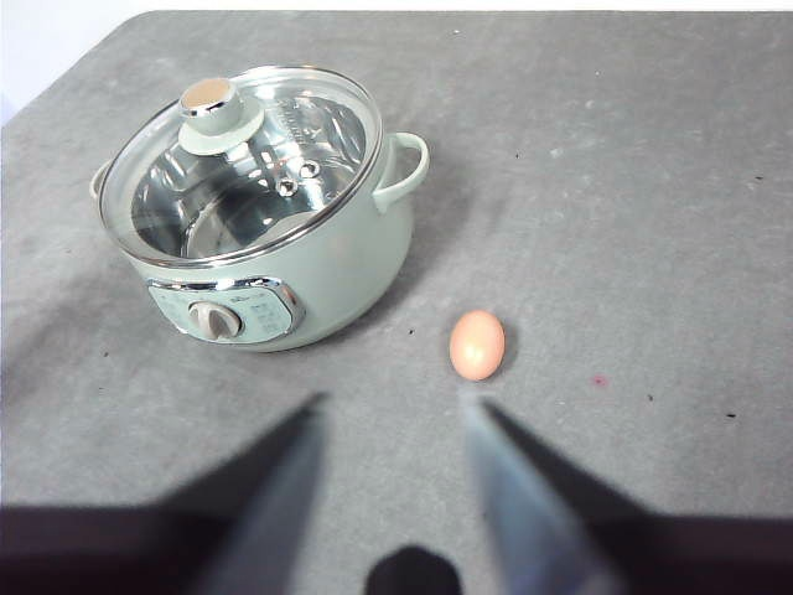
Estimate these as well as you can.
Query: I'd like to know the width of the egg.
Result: The width across the egg works out to 44 mm.
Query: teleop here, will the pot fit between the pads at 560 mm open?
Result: Yes.
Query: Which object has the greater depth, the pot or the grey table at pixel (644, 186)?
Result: Measured from the camera, the farther of the pot and the grey table is the grey table.
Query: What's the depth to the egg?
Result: The z-distance from the camera to the egg is 422 mm.
